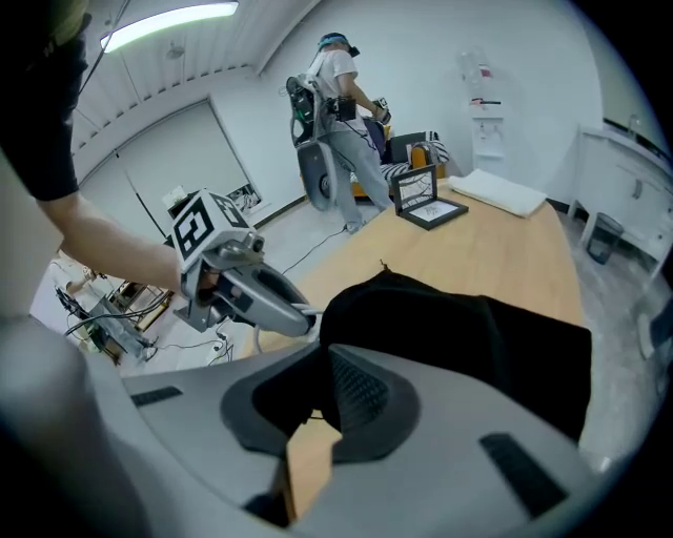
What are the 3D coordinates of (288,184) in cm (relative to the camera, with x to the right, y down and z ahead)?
(-76.4, -157.9, 276.8)

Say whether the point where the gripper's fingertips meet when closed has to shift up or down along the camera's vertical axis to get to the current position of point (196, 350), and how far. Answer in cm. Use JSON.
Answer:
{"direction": "down", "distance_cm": 62.2}

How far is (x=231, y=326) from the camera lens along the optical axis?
1.073 m

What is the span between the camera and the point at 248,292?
0.138 metres

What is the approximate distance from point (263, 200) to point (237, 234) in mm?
2896

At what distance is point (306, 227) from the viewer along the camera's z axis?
6.163 ft

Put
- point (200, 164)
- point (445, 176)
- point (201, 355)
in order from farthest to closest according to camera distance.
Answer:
point (200, 164), point (445, 176), point (201, 355)

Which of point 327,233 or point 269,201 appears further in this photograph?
point 269,201

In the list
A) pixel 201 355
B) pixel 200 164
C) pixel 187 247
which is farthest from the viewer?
pixel 200 164

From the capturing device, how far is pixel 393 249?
0.317 m

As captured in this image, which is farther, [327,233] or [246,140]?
[246,140]

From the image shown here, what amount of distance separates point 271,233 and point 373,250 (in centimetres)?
213.9

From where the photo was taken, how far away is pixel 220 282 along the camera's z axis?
0.145 metres

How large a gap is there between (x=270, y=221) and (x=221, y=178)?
1138mm

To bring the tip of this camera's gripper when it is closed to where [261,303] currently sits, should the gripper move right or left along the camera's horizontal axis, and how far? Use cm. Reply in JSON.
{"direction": "left", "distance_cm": 5.5}

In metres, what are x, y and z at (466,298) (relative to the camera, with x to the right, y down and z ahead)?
(0.186, 0.043, 0.174)

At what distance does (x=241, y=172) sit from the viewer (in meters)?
2.290

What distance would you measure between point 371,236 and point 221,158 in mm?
3009

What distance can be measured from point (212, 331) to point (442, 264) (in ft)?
4.996

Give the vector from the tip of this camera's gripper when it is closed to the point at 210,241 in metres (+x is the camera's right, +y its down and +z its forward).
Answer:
(-0.103, -0.078, 0.021)

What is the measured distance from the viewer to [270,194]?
8.646ft

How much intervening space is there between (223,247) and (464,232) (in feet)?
1.378

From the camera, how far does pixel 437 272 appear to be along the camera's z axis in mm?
235

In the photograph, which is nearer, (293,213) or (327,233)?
(327,233)

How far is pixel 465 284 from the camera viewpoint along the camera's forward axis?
0.199 m

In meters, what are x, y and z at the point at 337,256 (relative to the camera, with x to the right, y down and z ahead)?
(0.019, -0.025, 0.369)

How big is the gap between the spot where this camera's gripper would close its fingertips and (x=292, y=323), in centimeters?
4.3
